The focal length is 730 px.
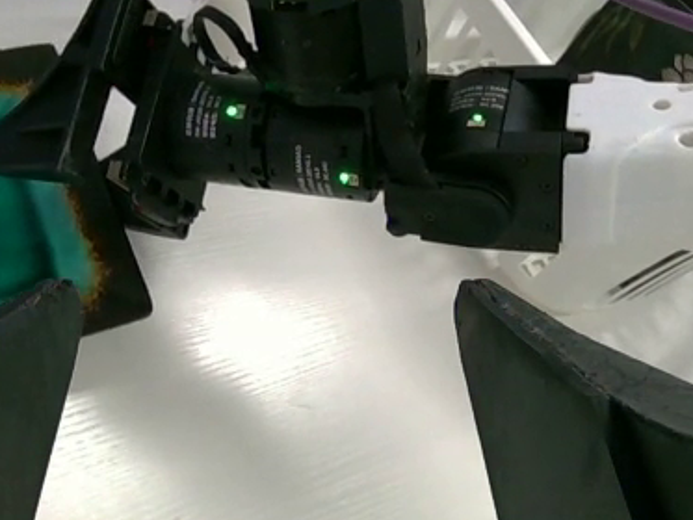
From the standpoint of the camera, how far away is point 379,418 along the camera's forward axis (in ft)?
1.556

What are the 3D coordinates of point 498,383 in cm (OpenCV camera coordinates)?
(2.5, 2.0, 12.4)

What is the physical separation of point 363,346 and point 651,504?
426 millimetres

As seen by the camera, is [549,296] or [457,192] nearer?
[457,192]

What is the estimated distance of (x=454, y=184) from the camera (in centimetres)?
30.3

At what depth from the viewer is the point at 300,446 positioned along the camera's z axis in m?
0.440

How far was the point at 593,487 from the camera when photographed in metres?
0.088

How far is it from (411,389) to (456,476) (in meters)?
0.061

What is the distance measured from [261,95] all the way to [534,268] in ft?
0.985

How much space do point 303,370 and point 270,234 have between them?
0.336 ft

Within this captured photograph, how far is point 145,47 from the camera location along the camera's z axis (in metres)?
0.343

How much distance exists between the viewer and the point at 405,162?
0.300 meters

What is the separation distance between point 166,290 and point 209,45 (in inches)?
6.58

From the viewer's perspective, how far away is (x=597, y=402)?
87 mm

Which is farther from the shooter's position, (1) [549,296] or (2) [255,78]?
(1) [549,296]

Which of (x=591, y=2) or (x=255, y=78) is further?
(x=591, y=2)

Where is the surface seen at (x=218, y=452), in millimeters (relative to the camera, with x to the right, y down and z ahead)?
(-73, 109, 417)

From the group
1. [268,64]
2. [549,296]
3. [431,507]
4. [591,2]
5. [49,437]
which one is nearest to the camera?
[49,437]

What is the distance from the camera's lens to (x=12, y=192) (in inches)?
16.74

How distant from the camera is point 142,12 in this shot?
337 millimetres

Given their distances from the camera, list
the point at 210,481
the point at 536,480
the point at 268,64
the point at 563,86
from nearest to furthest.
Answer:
the point at 536,480 < the point at 268,64 < the point at 563,86 < the point at 210,481

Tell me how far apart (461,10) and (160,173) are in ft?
1.058

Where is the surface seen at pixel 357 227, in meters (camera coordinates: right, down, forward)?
(0.008, -0.025, 0.553)
